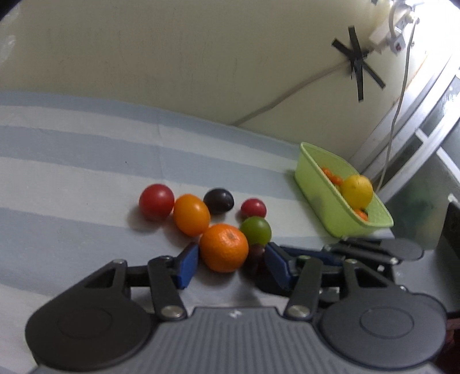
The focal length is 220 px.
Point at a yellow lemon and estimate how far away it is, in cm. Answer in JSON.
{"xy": [356, 190], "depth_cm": 31.8}
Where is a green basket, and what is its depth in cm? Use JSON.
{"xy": [331, 208], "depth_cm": 26.6}
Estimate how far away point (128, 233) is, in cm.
15.1
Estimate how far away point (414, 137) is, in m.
0.461
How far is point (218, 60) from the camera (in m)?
0.298
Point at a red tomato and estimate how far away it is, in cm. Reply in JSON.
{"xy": [157, 198], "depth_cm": 15.6}
